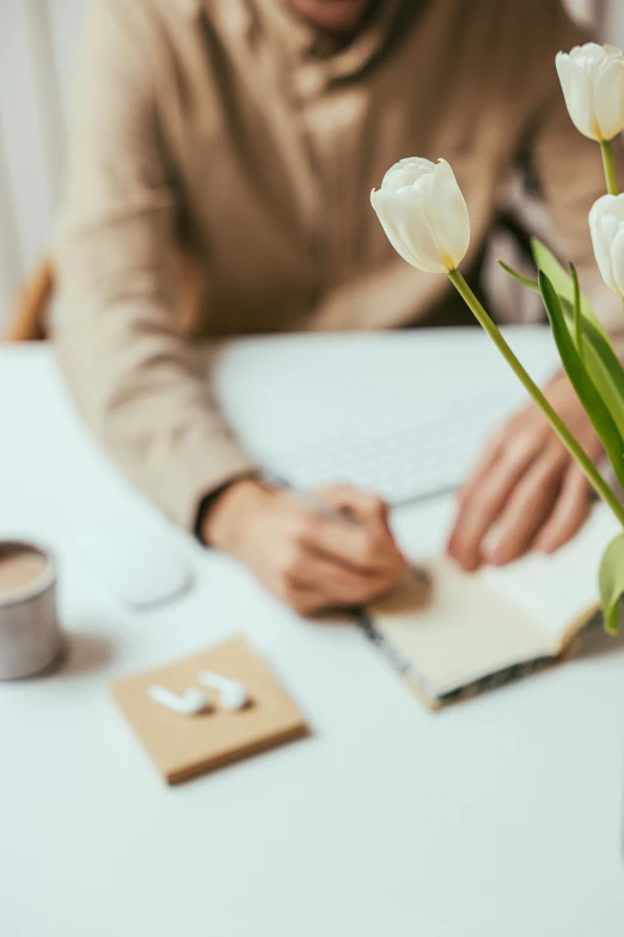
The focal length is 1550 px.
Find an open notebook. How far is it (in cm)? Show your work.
Location: (491, 616)
Endpoints: (393, 659), (616, 533)
Span in pixels = sqrt((616 - 393)^2 + (659 - 533)^2) = 256 px
Physical span: about 17.0 cm
Depth = focal length * physical span / span in pixels = 1550 * 17.0 / 256 = 102.9 cm
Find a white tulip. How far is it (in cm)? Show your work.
Location: (423, 214)
Endpoints: (402, 159), (447, 272)
Span in pixels = sqrt((447 - 402)^2 + (272 - 159)^2) = 122 px
Physical span: about 5.6 cm
Depth = focal length * physical span / span in pixels = 1550 * 5.6 / 122 = 71.1 cm
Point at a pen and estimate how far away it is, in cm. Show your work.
Location: (335, 515)
Endpoints: (270, 475), (429, 578)
Span in pixels = sqrt((429 - 270)^2 + (578 - 475)^2) = 189 px
Physical span: about 13.8 cm
Depth = focal length * physical span / span in pixels = 1550 * 13.8 / 189 = 113.2 cm
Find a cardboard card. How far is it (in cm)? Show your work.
Location: (216, 725)
Endpoints: (128, 720), (295, 706)
Span in pixels = sqrt((295 - 128)^2 + (720 - 706)^2) = 168 px
Physical span: about 10.4 cm
Depth = focal length * physical span / span in pixels = 1550 * 10.4 / 168 = 96.0 cm
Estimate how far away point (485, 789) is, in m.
0.92
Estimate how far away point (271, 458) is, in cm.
126.8
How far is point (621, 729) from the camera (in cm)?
95.3
